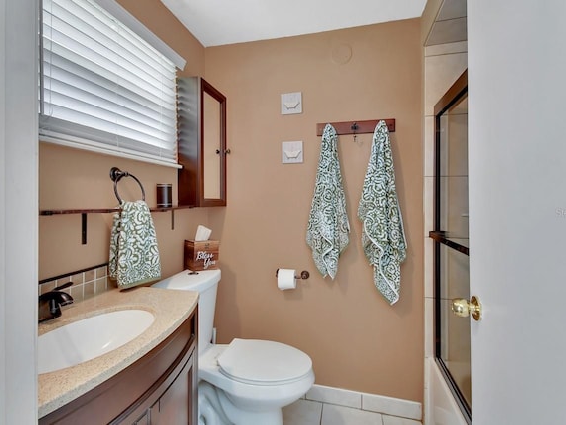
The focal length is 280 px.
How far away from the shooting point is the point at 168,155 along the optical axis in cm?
160

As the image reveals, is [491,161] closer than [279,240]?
Yes

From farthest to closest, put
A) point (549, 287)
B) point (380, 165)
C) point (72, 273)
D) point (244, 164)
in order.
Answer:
point (244, 164)
point (380, 165)
point (72, 273)
point (549, 287)

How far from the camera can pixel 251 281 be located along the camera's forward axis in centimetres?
195

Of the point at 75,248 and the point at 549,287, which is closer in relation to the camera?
the point at 549,287

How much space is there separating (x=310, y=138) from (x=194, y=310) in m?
1.24

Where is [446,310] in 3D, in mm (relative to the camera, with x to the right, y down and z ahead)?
(866, 518, 1498)

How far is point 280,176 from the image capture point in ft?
6.20

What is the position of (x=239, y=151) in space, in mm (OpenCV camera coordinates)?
(-303, -419, 1956)

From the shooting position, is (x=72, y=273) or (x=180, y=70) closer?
(x=72, y=273)

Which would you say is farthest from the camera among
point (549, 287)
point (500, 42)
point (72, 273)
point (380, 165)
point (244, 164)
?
point (244, 164)

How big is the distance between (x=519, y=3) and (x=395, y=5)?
1234 mm

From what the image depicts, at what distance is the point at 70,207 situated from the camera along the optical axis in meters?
1.07

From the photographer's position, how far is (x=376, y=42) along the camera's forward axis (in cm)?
172

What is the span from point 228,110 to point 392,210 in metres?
1.27

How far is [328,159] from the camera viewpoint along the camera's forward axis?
1699 millimetres

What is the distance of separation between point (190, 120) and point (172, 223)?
61 cm

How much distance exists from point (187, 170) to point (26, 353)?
1.39 meters

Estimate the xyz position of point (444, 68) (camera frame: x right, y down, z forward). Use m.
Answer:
(0.90, -0.80, 1.57)

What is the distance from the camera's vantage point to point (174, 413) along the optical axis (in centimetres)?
92

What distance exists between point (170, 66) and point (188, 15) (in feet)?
1.12

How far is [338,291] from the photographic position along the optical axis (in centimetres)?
179

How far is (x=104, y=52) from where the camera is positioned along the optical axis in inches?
47.0
